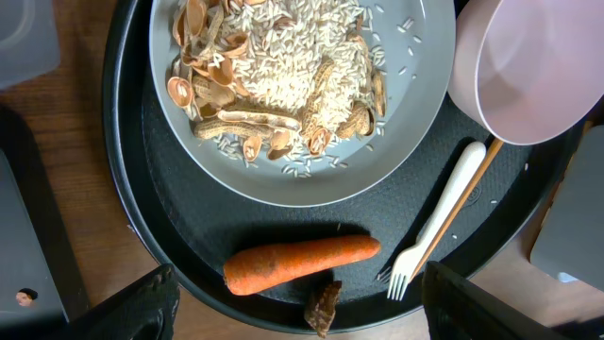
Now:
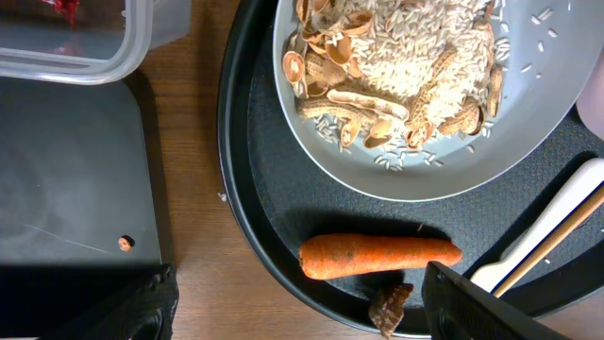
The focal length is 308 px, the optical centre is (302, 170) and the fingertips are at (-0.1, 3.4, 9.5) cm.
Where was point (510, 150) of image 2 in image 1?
[404, 144]
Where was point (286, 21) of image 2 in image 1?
[164, 48]
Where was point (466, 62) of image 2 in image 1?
[347, 71]
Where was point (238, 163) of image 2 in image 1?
[141, 195]
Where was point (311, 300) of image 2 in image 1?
[245, 316]
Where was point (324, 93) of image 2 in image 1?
[216, 114]
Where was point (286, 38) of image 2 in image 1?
[169, 63]
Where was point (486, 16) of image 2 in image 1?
[358, 28]
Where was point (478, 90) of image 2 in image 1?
[365, 94]
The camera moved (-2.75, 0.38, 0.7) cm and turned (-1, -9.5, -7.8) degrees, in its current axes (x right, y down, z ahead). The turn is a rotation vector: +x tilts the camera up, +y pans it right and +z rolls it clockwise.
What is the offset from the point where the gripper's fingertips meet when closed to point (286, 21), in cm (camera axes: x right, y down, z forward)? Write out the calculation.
Match in image 1: (164, 48)
Lens distortion: small
Corrected for the turn = (164, 48) rotated by (1, 9.5, 7.8) degrees = (238, 35)
Disparity in x = 238 - 286 = -48 px
Pixels from centre = 238 - 302 = -64 px
Depth = (focal length * move right - pixels from centre * move ahead) / disparity = (308 * (-2.75) - (-64) * 0.7) / (-48) = (-847 - (-44.8)) / (-48) = -802.2 / (-48) = 16.7 cm
Right of the camera = (x - centre x) * depth / focal length = (286 - 302) * 16.7 / 308 = -0.9 cm
Down from the camera = (y - centre y) * depth / focal length = (21 - 170) * 16.7 / 308 = -8.1 cm
From the fingertips = (right, down, depth) - fingertips = (-0.9, -8.1, 16.7) - (-0.1, 3.4, 9.5) = (-0.8, -11.5, 7.2) cm
Between the fingers? no
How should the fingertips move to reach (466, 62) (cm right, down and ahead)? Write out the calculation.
Match in image 1: (347, 71)
Lens distortion: small
Corrected for the turn = (347, 71) rotated by (1, 9.5, 7.8) degrees = (416, 72)
Disparity in x = 416 - 466 = -50 px
Pixels from centre = 416 - 302 = 114 px
Depth = (focal length * move right - pixels from centre * move ahead) / disparity = (308 * (-2.75) - 114 * 0.7) / (-50) = (-847 - 79.8) / (-50) = -926.8 / (-50) = 18.5 cm
Right of the camera ~ 10.0 cm
Down from the camera ~ -6.6 cm
From the fingertips = (right, down, depth) - fingertips = (10.0, -6.6, 18.5) - (-0.1, 3.4, 9.5) = (10.1, -10.0, 9.0) cm
Between the fingers? no
